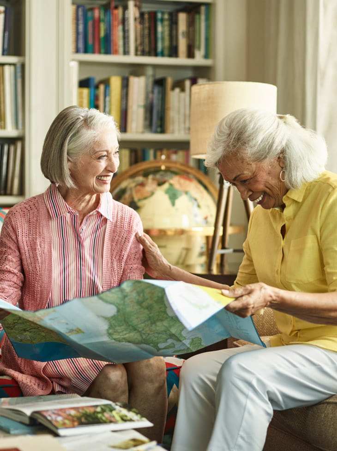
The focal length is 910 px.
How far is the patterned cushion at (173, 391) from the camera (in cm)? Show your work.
Opposite edges: (171, 357), (171, 433)
Actual size ≈ 23.5 cm
Apparent size = 433 - 357 = 76 px
Distance from the camera = focal length * actual size / apparent size = 910 * 23.5 / 76 = 281.4 cm
